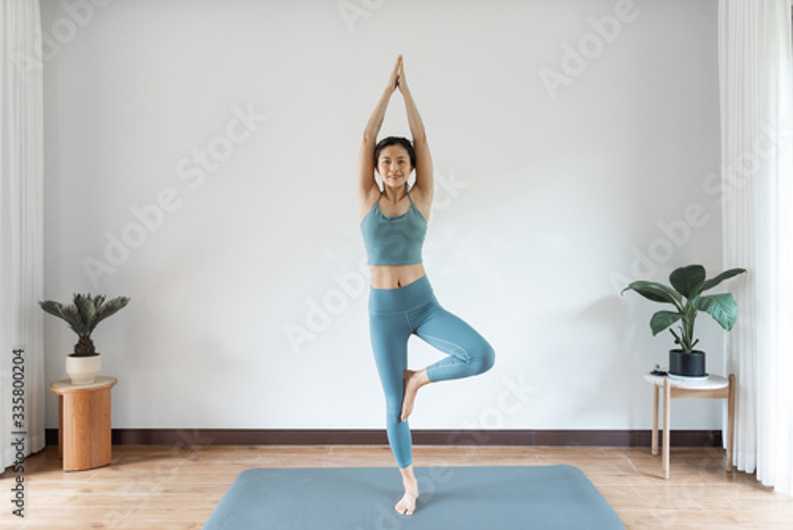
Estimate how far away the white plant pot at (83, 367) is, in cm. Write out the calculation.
Edges: (65, 369), (101, 369)
Real span ≈ 21.3 cm
Span in pixels = 101 - 65 = 36 px
Focal length ≈ 580 px
Depth = focal length · real span / span in pixels = 580 · 21.3 / 36 = 343.2 cm
